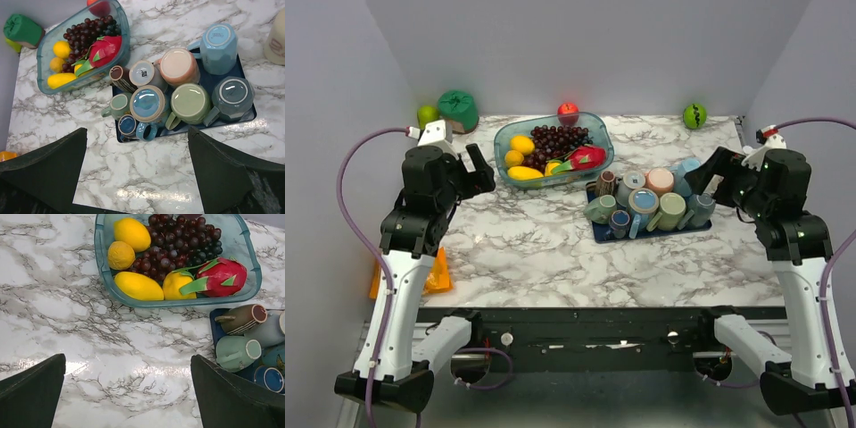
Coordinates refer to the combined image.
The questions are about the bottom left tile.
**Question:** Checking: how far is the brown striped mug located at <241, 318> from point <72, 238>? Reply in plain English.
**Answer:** The Euclidean distance from the brown striped mug located at <241, 318> to point <72, 238> measures 0.413 m.

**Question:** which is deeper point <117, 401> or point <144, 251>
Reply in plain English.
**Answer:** Ranking point <117, 401> and point <144, 251> by depth, the farther comes out as point <144, 251>.

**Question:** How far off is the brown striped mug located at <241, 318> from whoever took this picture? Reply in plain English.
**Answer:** Looking through the camera, the brown striped mug located at <241, 318> is about 0.487 m away.

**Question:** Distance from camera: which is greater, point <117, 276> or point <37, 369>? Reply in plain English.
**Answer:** Of point <117, 276> and point <37, 369>, the one with the larger depth is point <117, 276>.

